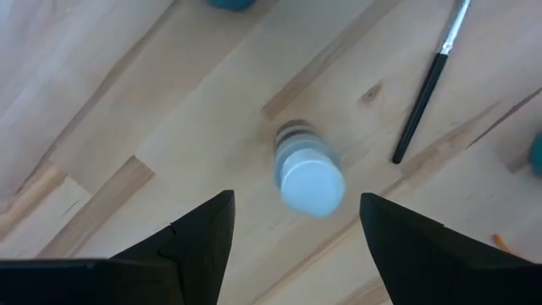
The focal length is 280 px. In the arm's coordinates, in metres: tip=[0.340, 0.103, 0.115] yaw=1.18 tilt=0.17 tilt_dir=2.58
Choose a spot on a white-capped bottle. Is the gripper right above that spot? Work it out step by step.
White-capped bottle: at (306, 172)
Where the gripper would land: (296, 197)
Offset right in the picture ≈ 0.004 m
Offset up in the picture ≈ 0.011 m
Picture right, in the arm's axes = (cos(yaw), sin(yaw)) = (cos(1.18), sin(1.18)) = (0.381, 0.925)
Picture up, in the arm's axes = (-sin(yaw), cos(yaw)) = (-0.925, 0.381)
Move = offset right × picture right + offset up × picture up = 0.004 × (0.381, 0.925) + 0.011 × (-0.925, 0.381) = (-0.009, 0.008) m
New position = tip + move = (0.340, 0.103) + (-0.009, 0.008) = (0.331, 0.111) m
Distance to move = √((-0.009)² + 0.008²) = 0.012 m
Lined up (within 0.02 m)? 0.012 < 0.02, so yes
